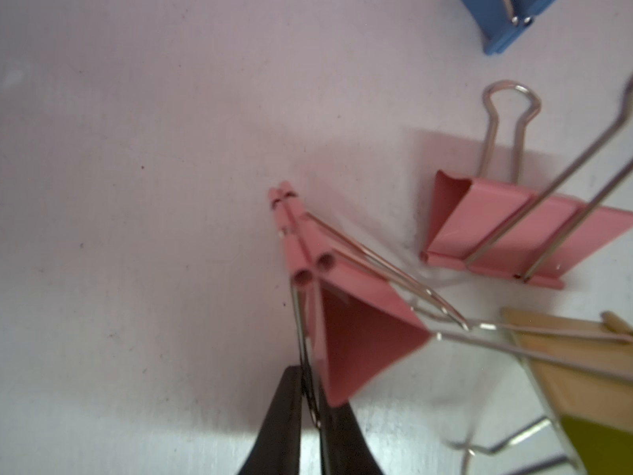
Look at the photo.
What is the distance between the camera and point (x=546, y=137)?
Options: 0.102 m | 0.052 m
0.102 m
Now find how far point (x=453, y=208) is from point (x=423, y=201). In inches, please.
0.6 in
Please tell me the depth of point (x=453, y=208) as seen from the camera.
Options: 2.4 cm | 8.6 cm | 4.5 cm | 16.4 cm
8.6 cm
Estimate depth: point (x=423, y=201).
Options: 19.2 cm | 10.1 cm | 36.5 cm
10.1 cm
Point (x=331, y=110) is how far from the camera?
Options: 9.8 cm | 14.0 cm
9.8 cm
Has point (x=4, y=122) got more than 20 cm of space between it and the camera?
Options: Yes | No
No
